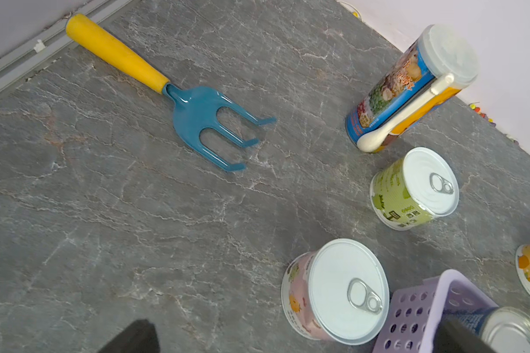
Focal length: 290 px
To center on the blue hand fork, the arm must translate left.
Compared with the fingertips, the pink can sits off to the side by 4.0 centimetres to the right.
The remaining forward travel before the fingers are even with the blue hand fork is 23.4 centimetres.
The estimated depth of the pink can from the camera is 23.7 centimetres.
